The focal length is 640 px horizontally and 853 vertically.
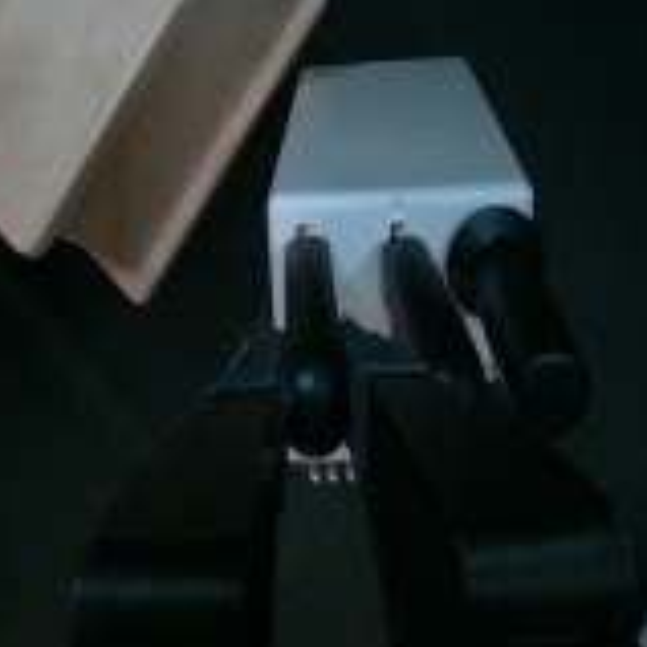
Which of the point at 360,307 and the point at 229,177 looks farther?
the point at 229,177

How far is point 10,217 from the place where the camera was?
20.2 cm

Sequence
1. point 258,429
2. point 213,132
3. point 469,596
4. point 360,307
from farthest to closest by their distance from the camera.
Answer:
1. point 213,132
2. point 360,307
3. point 258,429
4. point 469,596

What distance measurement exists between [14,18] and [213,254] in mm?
128

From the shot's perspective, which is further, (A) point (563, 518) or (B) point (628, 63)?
(B) point (628, 63)

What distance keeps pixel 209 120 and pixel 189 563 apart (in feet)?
0.765

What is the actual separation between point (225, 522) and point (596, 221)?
0.858 feet

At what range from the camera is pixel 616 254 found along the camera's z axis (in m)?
0.293

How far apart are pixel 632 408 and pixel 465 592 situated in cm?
24.3

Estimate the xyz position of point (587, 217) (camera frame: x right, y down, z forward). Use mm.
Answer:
(120, -36, 296)

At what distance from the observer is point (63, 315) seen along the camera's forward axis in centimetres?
31.6

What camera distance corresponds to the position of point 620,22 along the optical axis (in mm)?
302

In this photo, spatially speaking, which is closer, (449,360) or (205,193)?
(449,360)

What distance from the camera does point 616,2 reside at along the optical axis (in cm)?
30.4

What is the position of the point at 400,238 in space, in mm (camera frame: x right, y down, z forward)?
(20, -17, 169)

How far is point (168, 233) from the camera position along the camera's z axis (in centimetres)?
30.1

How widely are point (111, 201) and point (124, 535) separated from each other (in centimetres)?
19.3

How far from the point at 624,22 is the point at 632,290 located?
0.096 meters

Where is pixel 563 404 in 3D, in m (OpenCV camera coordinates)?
(0.046, 0.012, 0.127)

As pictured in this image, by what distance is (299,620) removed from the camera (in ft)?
0.958

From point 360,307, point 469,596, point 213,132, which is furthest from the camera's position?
point 213,132

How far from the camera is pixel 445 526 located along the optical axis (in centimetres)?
7.8

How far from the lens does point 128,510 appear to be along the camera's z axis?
0.078 meters
